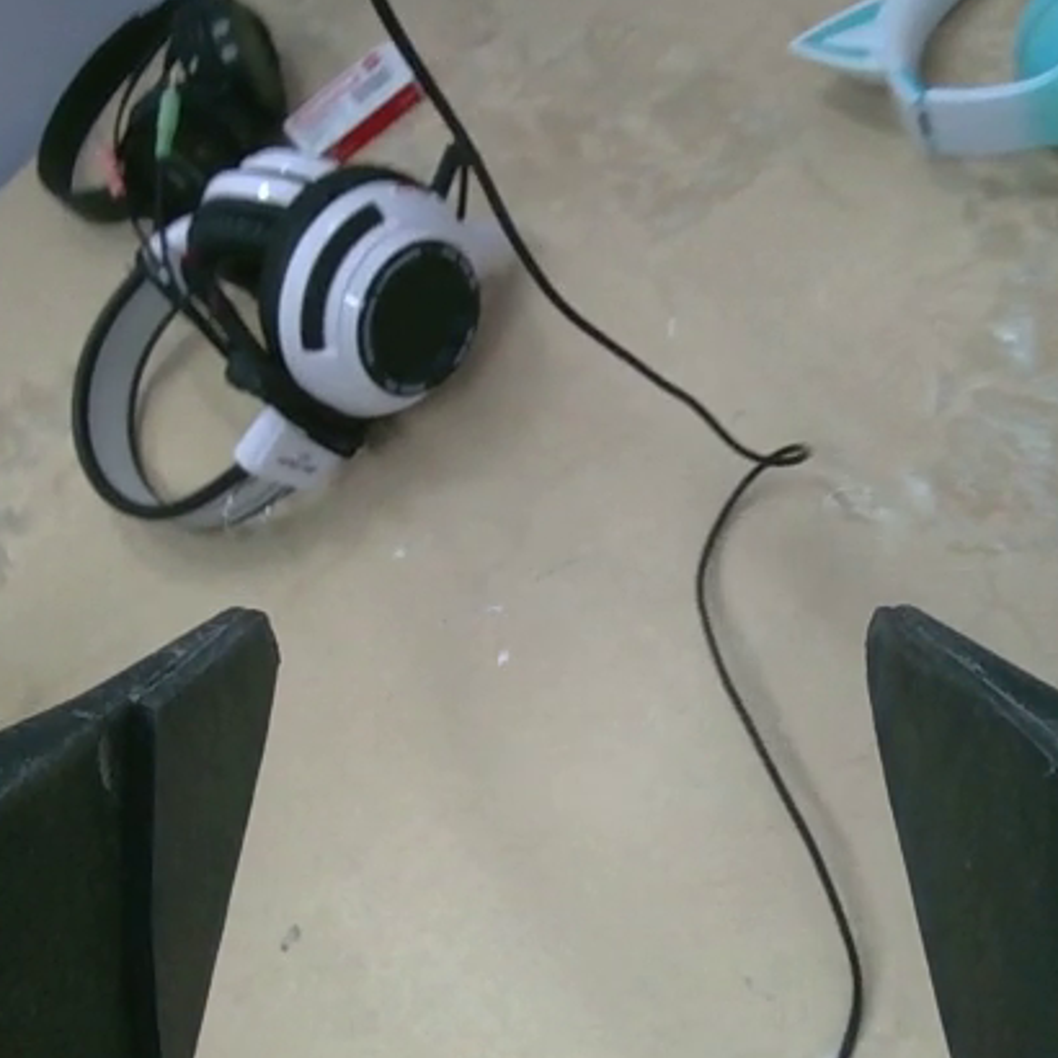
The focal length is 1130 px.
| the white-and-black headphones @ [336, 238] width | 12.3 centimetres |
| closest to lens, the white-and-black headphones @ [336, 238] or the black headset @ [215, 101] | the white-and-black headphones |
